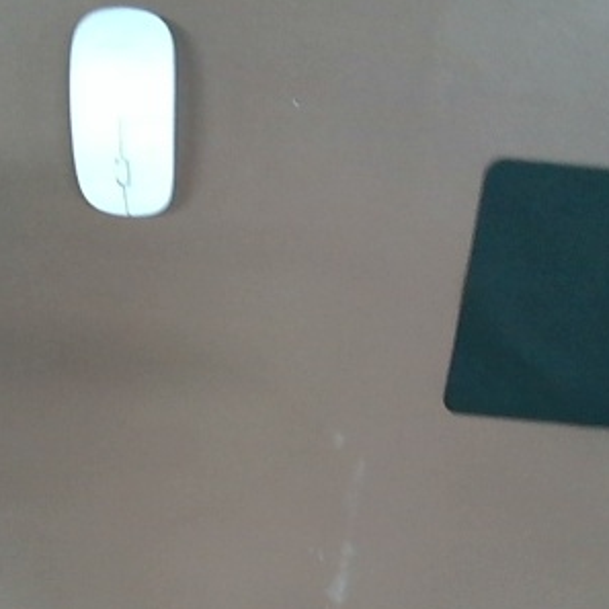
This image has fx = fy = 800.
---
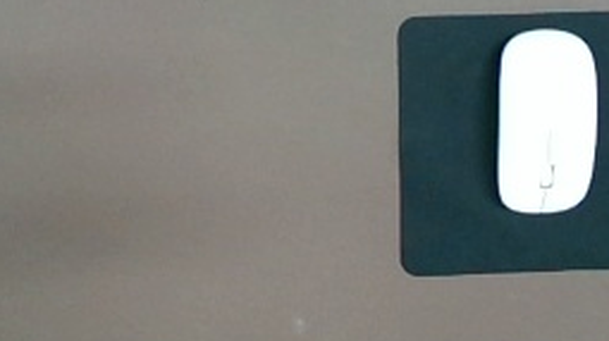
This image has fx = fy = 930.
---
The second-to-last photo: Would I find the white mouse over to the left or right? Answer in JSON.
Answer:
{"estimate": "left"}
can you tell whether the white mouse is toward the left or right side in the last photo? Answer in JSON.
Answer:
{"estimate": "right"}
